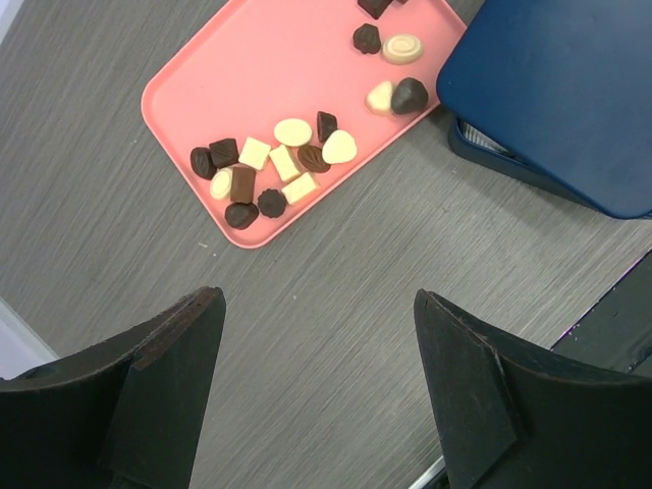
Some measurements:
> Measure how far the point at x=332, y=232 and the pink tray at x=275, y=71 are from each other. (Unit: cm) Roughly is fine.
about 18 cm
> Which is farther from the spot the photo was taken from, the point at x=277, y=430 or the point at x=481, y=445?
the point at x=277, y=430
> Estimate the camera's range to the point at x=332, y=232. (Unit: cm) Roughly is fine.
about 41 cm
